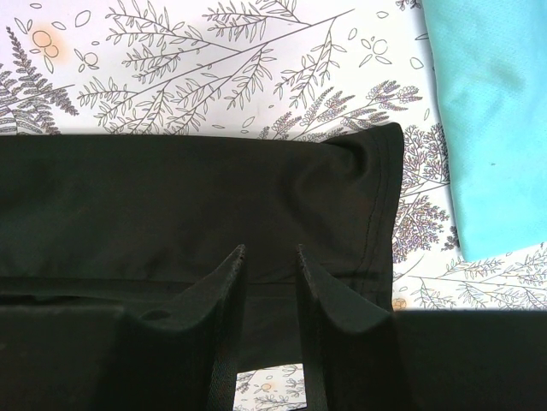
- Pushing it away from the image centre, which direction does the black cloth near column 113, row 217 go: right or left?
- Left
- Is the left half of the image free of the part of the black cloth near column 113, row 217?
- No
